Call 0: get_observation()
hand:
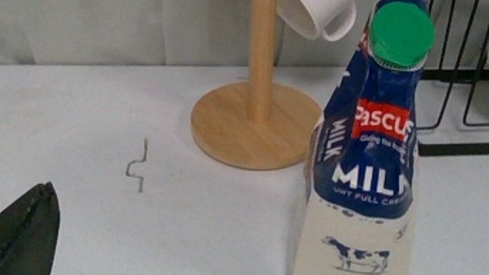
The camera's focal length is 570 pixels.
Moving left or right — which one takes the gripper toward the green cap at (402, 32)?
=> right
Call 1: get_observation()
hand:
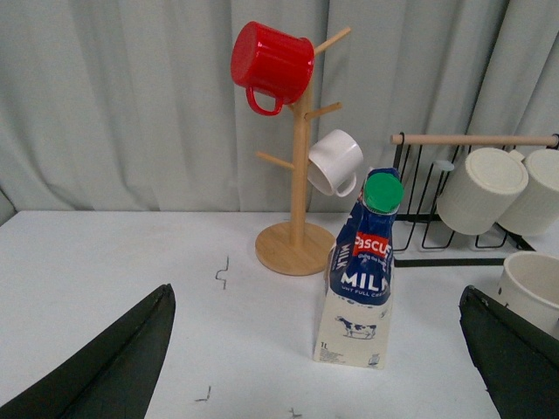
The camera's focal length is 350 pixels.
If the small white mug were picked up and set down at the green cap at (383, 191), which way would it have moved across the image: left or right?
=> left
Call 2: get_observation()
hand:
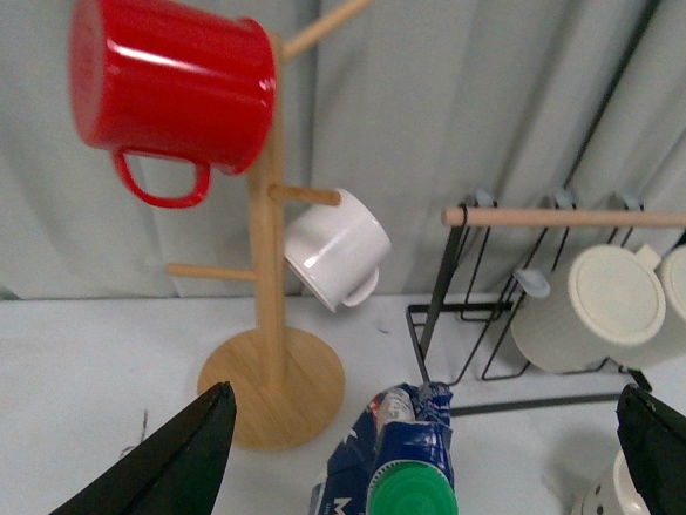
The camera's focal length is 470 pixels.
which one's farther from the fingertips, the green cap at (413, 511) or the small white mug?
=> the small white mug
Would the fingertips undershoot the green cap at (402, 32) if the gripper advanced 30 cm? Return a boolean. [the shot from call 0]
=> false
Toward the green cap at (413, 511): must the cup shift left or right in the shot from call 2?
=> right
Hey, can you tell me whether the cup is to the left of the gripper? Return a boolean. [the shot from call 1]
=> false
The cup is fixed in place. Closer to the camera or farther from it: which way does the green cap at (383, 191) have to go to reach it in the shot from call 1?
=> farther
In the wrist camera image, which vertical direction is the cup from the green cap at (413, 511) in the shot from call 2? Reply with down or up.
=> up
